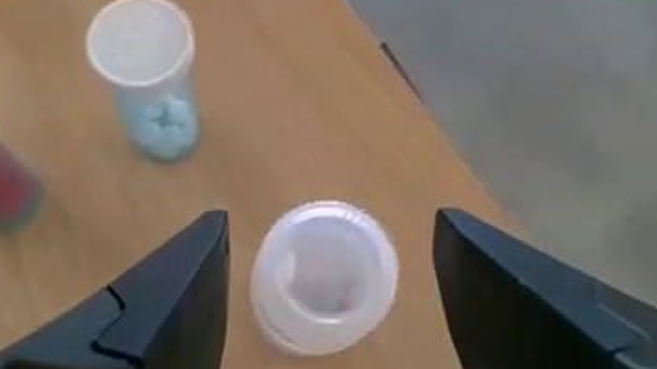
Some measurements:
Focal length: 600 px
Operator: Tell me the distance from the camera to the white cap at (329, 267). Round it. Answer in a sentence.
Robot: The z-distance from the camera to the white cap at (329, 267) is 13cm.
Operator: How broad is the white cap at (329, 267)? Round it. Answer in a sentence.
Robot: The white cap at (329, 267) measures 3cm across.
